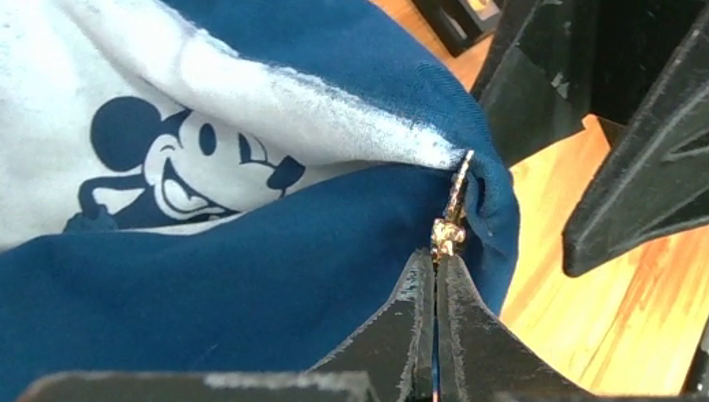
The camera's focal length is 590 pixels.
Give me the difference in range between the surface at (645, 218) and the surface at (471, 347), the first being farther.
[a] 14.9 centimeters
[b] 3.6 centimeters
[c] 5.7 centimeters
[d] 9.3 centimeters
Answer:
c
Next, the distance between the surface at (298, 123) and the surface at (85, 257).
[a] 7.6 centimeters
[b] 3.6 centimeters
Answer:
a
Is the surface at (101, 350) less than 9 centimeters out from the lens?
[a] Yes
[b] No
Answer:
b
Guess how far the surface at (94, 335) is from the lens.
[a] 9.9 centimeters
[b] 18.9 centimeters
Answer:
b
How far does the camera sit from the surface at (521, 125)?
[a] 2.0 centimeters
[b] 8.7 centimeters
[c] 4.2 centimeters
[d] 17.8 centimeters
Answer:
d
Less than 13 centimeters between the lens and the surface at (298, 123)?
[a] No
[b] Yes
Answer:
a
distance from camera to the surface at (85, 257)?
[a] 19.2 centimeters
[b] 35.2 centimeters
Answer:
a
